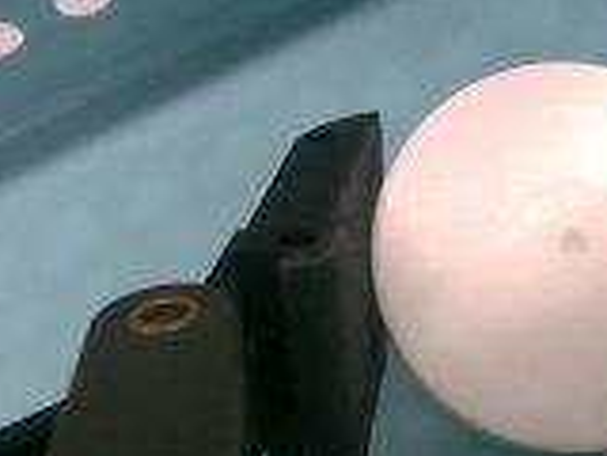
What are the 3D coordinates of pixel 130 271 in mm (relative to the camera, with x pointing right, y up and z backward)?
(-28, -7, -147)

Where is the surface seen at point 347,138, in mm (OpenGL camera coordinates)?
(6, 11, -100)

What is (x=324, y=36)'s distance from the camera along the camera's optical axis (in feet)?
0.49

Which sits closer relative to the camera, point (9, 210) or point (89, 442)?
point (89, 442)

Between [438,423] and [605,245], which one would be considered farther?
[438,423]

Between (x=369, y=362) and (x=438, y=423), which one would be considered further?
(x=438, y=423)

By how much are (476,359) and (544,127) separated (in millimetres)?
25

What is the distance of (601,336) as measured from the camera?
0.08 metres

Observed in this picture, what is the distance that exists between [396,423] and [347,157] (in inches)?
2.12

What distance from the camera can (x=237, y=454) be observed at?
0.06 m

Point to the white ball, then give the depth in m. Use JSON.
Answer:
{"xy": [563, 252], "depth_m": 0.079}

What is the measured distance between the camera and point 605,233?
79mm

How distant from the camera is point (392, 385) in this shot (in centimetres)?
13.3

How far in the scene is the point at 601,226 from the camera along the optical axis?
7.9 centimetres

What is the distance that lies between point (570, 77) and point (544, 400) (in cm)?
3.5

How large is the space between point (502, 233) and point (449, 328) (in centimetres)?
1.1

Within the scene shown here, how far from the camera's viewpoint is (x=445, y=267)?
83mm

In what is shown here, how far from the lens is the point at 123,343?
0.253 feet
